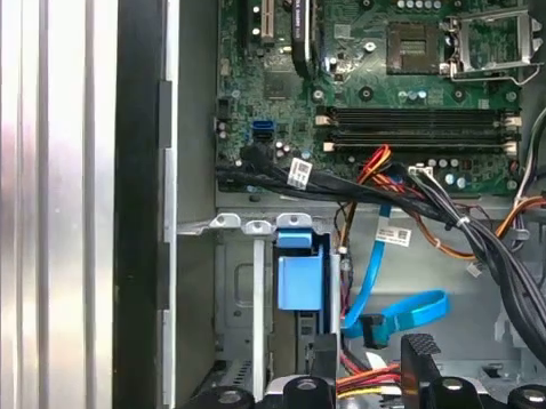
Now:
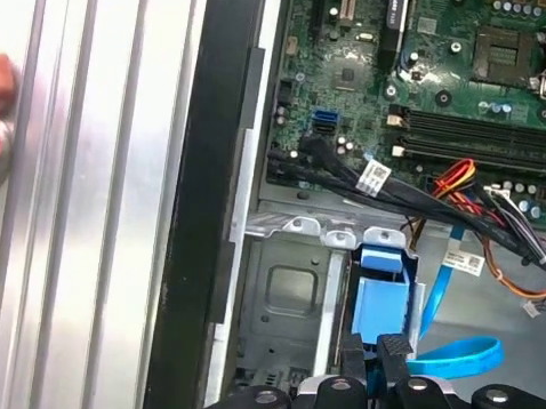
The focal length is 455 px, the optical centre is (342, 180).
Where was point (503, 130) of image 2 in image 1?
[422, 114]
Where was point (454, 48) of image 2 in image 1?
[368, 48]
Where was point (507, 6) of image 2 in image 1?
[410, 3]
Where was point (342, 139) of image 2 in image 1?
[279, 144]
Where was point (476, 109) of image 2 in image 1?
[397, 98]
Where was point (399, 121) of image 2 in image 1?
[326, 120]
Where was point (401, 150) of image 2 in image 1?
[331, 145]
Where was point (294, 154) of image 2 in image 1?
[239, 163]
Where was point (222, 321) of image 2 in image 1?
[167, 308]
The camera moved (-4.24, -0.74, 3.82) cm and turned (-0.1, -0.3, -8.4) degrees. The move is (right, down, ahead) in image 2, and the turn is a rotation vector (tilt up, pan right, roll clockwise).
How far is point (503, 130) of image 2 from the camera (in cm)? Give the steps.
Match in image 1: (422, 114)
Lens distortion: small
Corrected for the turn = (422, 114) rotated by (0.1, 0.3, 8.4) degrees = (433, 126)
Shift in x = 433 - 503 = -70 px
Pixels from centre = 433 - 342 = 91 px
Depth = (focal length * move right - pixels from centre * move ahead) / shift = (455 * (-4.24) - 91 * 3.82) / (-70) = (-1929.2 - 347.62) / (-70) = -2276.82 / (-70) = 32.5 cm
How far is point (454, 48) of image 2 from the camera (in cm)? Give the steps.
Match in image 1: (368, 48)
Lens distortion: small
Corrected for the turn = (368, 48) rotated by (0.1, 0.3, 8.4) degrees = (389, 52)
Shift in x = 389 - 454 = -65 px
Pixels from centre = 389 - 342 = 47 px
Depth = (focal length * move right - pixels from centre * move ahead) / shift = (455 * (-4.24) - 47 * 3.82) / (-65) = (-1929.2 - 179.54) / (-65) = -2108.74 / (-65) = 32.4 cm
